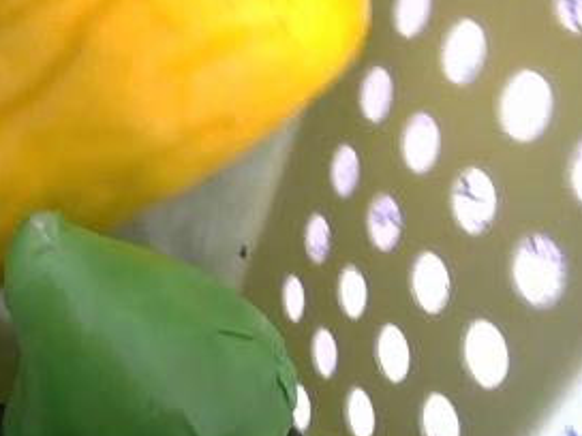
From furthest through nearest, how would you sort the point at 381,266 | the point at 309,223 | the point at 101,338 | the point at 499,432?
1. the point at 309,223
2. the point at 381,266
3. the point at 499,432
4. the point at 101,338

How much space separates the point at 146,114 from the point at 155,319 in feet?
0.088

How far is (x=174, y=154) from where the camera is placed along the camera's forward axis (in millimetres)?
113

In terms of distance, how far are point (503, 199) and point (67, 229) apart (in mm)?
59

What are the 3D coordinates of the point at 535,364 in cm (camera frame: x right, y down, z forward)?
(3.2, 1.9, 11.3)

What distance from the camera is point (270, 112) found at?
0.119 meters

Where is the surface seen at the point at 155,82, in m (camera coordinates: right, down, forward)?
(-0.017, -0.017, 0.107)

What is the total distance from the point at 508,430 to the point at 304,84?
0.055 meters

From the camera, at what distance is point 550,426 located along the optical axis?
0.113 metres

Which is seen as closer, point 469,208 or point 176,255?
point 469,208

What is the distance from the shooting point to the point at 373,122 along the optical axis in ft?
0.481

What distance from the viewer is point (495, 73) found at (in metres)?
0.122

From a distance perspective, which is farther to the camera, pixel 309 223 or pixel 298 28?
pixel 309 223

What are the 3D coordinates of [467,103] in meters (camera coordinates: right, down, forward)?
(0.024, -0.016, 0.127)

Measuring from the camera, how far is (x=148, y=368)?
0.319ft

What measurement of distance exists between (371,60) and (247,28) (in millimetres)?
42

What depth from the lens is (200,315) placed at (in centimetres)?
10.5

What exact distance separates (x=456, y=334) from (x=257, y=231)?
0.212 ft

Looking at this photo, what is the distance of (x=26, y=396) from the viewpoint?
0.340 feet

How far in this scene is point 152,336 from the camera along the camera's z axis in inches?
3.90

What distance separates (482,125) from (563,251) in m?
0.023

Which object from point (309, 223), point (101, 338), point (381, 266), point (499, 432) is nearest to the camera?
point (101, 338)
